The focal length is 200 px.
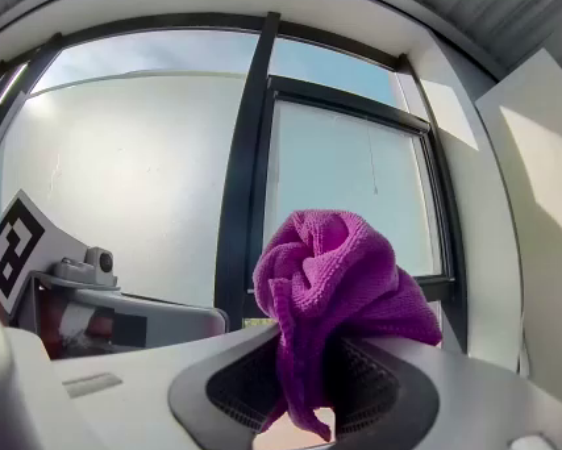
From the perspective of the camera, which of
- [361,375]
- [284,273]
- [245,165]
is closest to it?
[361,375]

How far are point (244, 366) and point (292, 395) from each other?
0.04 m

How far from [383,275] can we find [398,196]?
0.87 meters

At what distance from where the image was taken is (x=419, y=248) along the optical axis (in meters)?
0.75

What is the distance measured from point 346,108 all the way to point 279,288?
95.9 centimetres

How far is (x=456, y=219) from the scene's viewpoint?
68.3 centimetres

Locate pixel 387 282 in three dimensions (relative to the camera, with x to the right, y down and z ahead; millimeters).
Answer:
(47, 26, 78)

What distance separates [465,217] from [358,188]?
1.650 feet

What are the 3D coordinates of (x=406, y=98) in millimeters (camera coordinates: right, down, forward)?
(790, -850, 1024)

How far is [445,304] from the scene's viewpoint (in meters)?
0.66

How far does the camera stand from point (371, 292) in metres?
0.08

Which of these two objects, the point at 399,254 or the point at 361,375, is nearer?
the point at 361,375

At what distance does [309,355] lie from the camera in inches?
3.11

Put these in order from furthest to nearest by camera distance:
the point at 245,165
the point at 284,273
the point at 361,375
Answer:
1. the point at 245,165
2. the point at 284,273
3. the point at 361,375

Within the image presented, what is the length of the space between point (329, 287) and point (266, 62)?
100.9cm

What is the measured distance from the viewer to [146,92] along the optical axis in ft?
2.45

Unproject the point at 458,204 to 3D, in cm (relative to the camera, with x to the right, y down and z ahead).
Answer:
(79.1, -9.9, 68.6)

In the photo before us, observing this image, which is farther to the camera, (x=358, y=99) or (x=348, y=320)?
(x=358, y=99)

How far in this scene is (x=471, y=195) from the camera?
61.8cm

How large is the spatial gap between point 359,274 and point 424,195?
99.6 cm

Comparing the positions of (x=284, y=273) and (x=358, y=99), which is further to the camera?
(x=358, y=99)

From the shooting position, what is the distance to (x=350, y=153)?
31.50 inches

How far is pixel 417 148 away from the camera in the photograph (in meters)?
0.86
